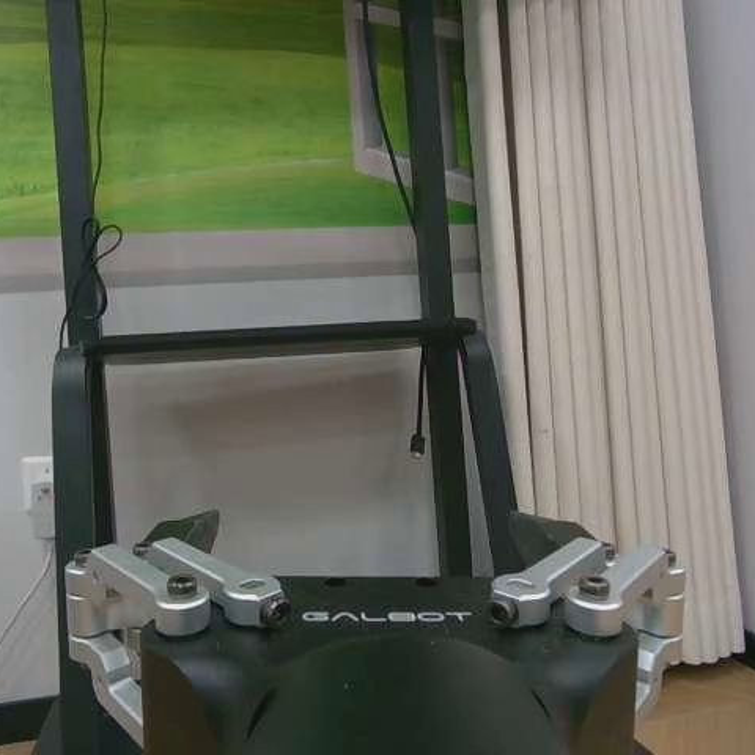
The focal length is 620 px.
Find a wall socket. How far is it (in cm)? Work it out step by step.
Position in the image: (36, 467)
Edge pixels: (36, 456), (40, 538)
Size in the image = √((40 - 36)² + (538 - 456)²) = 82 px
Physical size ≈ 12.4 cm
Depth = focal length × physical size / size in the image = 620 × 12.4 / 82 = 93.8 cm
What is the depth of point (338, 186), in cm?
102.6
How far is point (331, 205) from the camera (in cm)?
102.4
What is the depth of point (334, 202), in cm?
102.5
